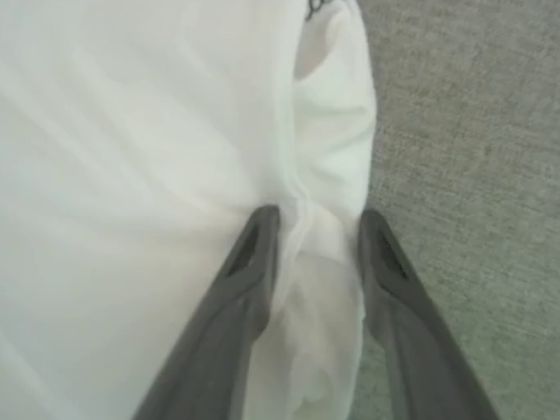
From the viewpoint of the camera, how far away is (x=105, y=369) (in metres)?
0.109

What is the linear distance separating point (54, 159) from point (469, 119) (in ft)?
0.336

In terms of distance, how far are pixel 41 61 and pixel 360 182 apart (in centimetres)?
8.8

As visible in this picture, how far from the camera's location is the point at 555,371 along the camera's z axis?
86 millimetres

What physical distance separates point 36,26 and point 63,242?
56 mm

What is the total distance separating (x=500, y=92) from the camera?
0.273 ft

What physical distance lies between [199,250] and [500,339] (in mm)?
72

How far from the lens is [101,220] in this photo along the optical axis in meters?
0.108

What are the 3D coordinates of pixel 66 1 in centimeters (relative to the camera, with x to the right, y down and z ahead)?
(-5.5, -5.4, 10.3)

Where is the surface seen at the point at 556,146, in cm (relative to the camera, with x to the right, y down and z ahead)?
(5.9, -1.3, 8.3)

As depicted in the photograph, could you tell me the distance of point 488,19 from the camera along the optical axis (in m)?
0.083

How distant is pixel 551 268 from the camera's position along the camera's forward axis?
0.085 metres

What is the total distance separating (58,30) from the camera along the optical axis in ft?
0.340

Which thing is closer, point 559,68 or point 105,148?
point 559,68

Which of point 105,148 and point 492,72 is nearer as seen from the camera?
point 492,72

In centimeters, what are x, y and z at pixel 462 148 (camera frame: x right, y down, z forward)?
(4.0, -1.3, 8.5)

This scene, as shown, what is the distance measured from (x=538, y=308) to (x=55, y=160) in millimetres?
121

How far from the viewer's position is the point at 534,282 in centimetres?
8.5

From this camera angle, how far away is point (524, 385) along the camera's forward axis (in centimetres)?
8.7

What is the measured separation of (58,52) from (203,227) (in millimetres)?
59
